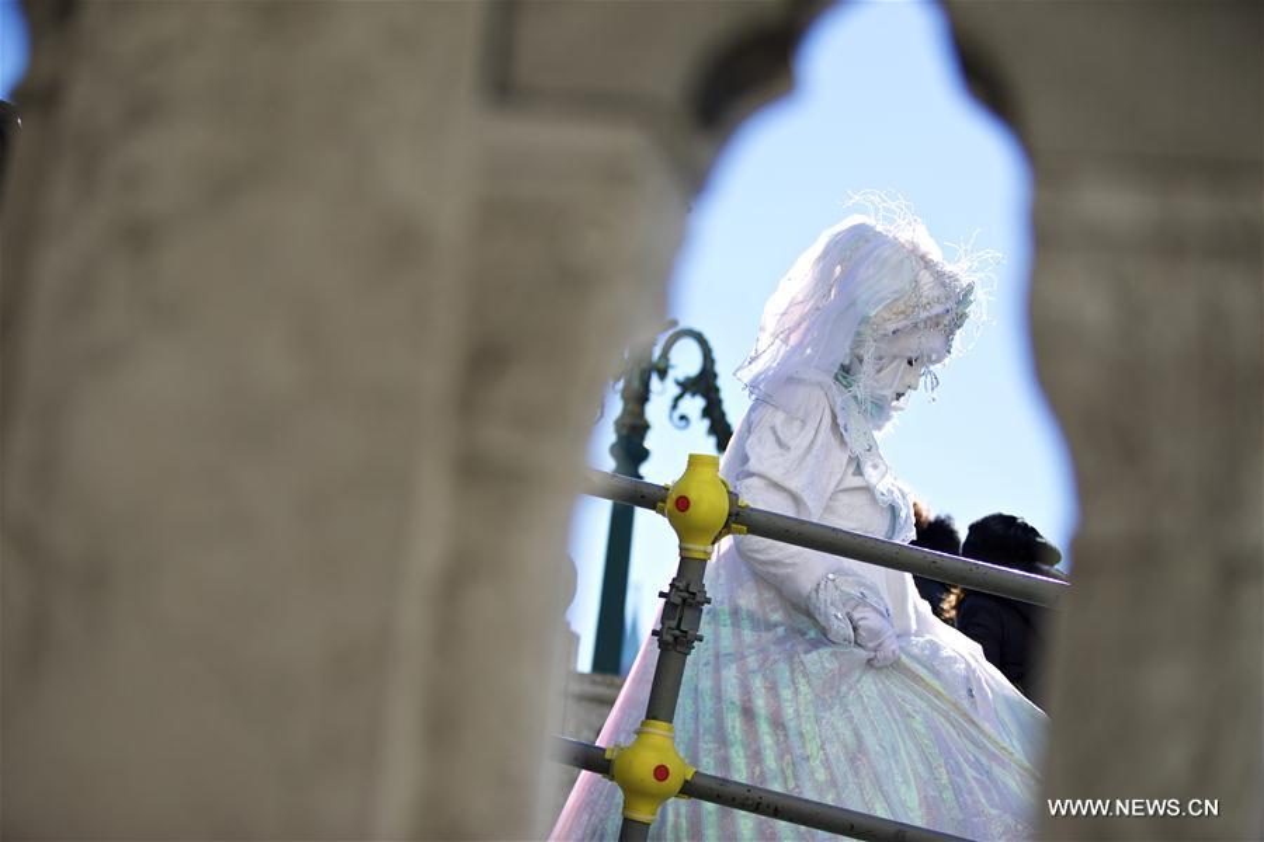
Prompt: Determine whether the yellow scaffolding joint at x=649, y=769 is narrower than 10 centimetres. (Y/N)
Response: N

